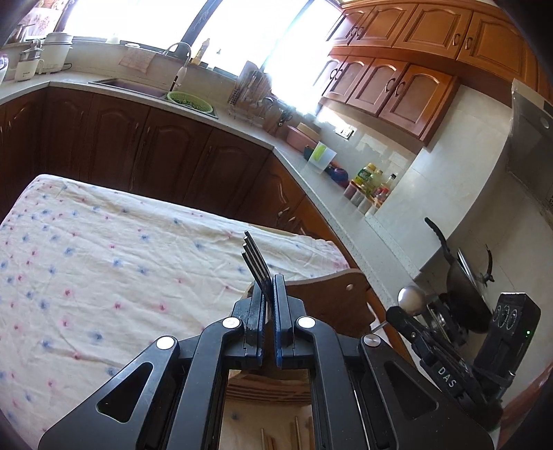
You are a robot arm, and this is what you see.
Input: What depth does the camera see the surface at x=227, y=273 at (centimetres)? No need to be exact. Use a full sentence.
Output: The distance between the lens and the surface at x=227, y=273 is 34 cm.
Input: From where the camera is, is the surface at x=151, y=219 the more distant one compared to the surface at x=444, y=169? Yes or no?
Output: No.
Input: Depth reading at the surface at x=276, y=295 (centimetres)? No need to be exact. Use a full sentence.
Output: The distance between the lens and the surface at x=276, y=295 is 10 cm.
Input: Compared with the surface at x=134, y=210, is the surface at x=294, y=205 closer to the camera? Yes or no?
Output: No.
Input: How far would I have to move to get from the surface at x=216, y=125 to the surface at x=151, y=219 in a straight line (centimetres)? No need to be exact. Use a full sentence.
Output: A straight line from the surface at x=216, y=125 to the surface at x=151, y=219 would be 84 cm long.
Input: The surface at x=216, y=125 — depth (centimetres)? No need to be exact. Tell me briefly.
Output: The surface at x=216, y=125 is at a depth of 99 cm.
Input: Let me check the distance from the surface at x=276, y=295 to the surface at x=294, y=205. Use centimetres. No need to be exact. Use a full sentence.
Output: The Euclidean distance from the surface at x=276, y=295 to the surface at x=294, y=205 measures 80 cm.
